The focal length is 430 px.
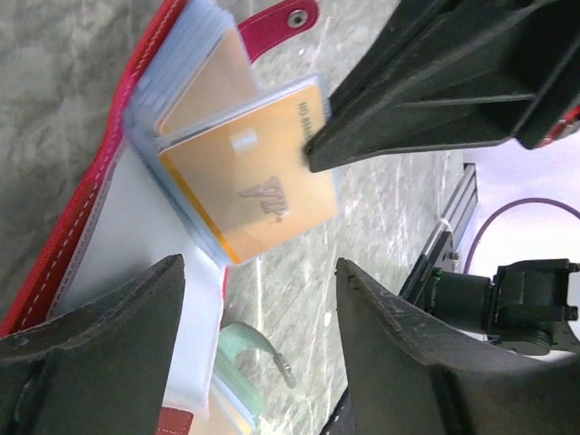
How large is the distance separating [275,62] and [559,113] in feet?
0.483

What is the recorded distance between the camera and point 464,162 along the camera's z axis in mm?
691

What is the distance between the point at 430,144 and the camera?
0.162m

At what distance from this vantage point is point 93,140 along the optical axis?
152 millimetres

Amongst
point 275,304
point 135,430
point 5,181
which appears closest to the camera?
point 135,430

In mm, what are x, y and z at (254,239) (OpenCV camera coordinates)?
(-15, 9, 176)

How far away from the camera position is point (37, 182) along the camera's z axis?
137 millimetres

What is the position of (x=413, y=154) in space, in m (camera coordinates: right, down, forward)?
(0.128, -0.065, 0.448)

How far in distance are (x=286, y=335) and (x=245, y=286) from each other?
56mm

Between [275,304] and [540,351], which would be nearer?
[275,304]

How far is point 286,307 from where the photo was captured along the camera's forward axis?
0.868ft

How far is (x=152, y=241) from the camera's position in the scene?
0.481 ft

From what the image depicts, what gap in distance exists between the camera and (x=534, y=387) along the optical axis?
1.62 inches

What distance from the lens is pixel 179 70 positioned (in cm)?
14.2

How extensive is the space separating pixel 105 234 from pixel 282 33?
12.6 centimetres

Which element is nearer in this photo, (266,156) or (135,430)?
(135,430)

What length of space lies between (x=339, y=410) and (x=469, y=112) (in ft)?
0.845

